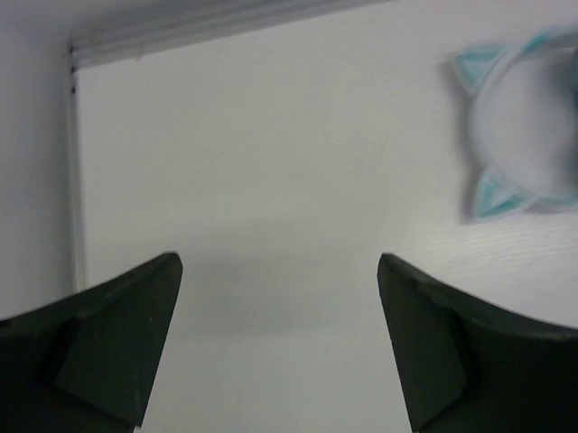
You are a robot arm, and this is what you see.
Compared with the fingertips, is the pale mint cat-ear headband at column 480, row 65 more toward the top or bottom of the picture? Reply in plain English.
The pale mint cat-ear headband at column 480, row 65 is closer to the top edge than the fingertips.

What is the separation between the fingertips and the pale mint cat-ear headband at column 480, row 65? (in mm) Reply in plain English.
Measured at the fingertips, my distance to the pale mint cat-ear headband at column 480, row 65 is 346 mm.

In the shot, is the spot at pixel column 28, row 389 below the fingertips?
Yes.

